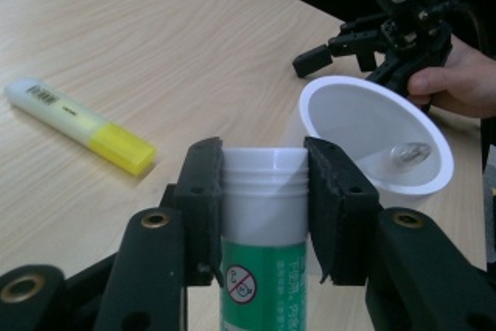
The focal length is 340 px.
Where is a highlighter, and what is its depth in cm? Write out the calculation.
Position in the image: (50, 106)
Edges: (71, 137), (87, 109)
Size in pixels = √((87 - 71)² + (137 - 109)²) = 32 px
Real size ≈ 2.3 cm
Distance from the camera = focal length × real size / size in pixels = 340 × 2.3 / 32 = 24.4 cm
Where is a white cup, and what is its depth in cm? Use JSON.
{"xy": [350, 112], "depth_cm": 21.5}
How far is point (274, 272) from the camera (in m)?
0.089
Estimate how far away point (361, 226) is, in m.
0.075
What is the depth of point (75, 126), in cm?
23.3
